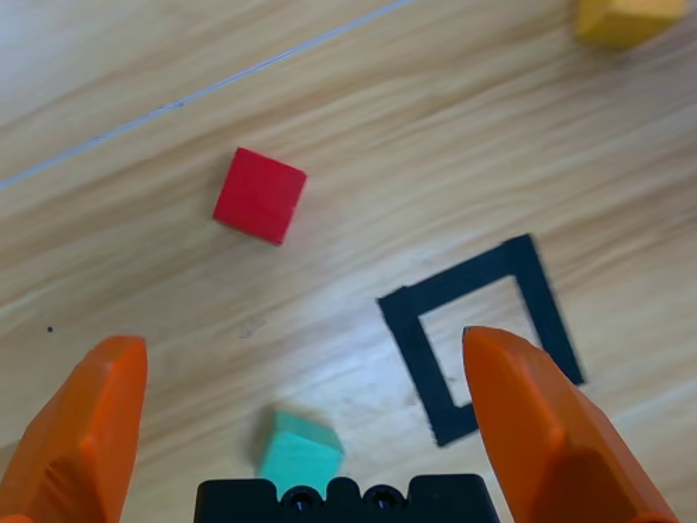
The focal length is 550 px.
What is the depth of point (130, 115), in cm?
32.1
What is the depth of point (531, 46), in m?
0.32
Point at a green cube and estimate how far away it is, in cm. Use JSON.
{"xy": [298, 450], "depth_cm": 30.2}
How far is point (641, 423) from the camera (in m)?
0.35
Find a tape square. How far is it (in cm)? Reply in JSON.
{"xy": [463, 277], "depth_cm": 33.5}
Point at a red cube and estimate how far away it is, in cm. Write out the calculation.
Location: (258, 195)
Edges: (242, 233), (271, 158)
Size in pixels = sqrt((271 - 242)^2 + (233 - 158)^2) = 80 px
Physical size ≈ 4.1 cm
Depth = focal length * physical size / size in pixels = 550 * 4.1 / 80 = 28.2 cm
